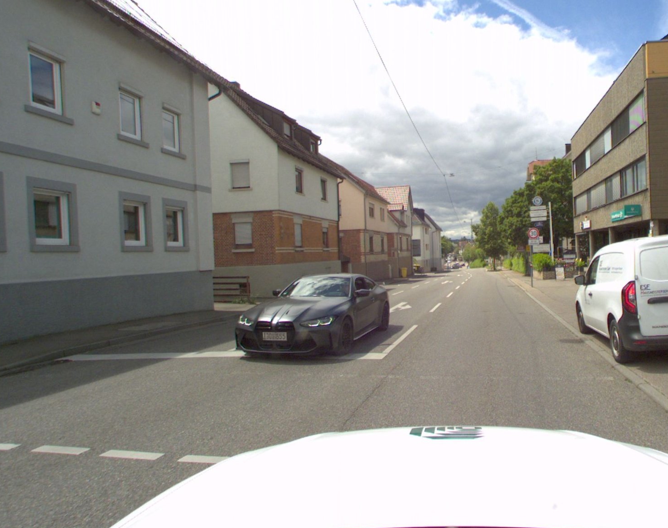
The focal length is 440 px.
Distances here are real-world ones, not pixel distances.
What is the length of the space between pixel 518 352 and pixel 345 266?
86.4ft

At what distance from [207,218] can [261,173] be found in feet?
20.9

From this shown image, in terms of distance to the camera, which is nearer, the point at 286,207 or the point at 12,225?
the point at 12,225

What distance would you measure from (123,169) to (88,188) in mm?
1336

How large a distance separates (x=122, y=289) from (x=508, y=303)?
12.2 metres

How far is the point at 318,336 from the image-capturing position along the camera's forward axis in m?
7.51

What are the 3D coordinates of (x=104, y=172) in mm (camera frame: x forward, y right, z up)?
(13592, -5830, 2418)

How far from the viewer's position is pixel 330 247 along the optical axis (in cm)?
2953

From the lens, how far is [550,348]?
7.25 meters

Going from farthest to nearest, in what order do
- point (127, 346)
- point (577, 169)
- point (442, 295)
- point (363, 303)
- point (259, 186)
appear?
point (577, 169), point (259, 186), point (442, 295), point (127, 346), point (363, 303)

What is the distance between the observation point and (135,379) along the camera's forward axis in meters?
7.30

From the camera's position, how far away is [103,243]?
44.4 ft

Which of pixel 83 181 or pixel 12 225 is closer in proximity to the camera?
pixel 12 225

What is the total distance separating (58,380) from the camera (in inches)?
307

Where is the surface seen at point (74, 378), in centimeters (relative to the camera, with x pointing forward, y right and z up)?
(790, -377, -172)

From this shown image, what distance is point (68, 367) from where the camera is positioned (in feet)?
29.3

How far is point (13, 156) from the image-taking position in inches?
451

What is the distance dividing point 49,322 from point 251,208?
12365 millimetres

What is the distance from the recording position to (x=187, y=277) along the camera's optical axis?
1649 centimetres

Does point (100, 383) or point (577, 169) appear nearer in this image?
point (100, 383)

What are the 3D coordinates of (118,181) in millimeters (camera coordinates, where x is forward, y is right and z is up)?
(14041, -5677, 2277)

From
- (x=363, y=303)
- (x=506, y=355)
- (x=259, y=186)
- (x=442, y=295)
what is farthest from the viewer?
(x=259, y=186)

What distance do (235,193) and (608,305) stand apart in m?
20.0
